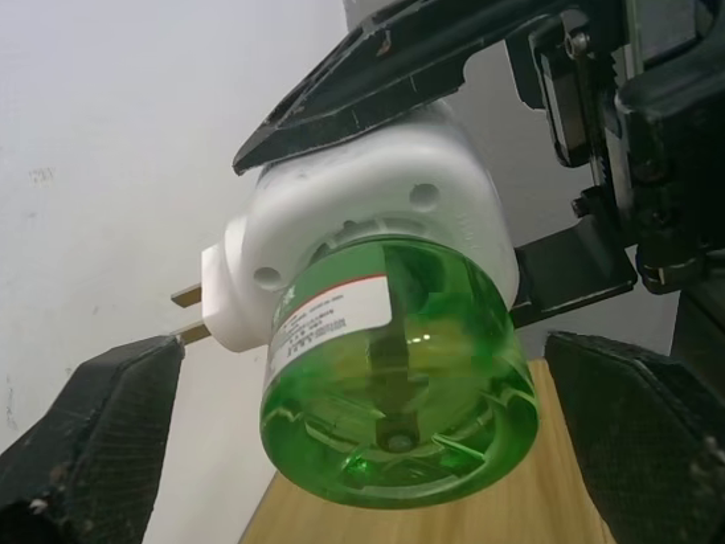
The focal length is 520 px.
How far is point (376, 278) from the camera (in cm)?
8.3
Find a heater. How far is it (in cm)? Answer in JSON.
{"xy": [355, 196], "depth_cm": 9.4}
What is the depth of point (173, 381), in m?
0.092
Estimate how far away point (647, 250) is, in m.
0.096
